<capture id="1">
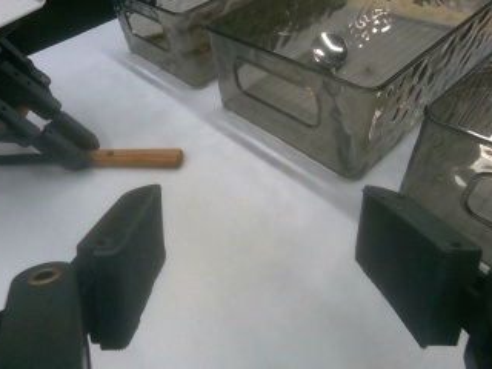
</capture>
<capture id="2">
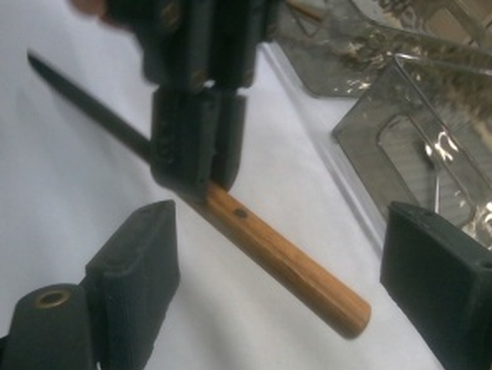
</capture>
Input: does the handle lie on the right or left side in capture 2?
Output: right
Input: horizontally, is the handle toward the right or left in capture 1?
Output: left
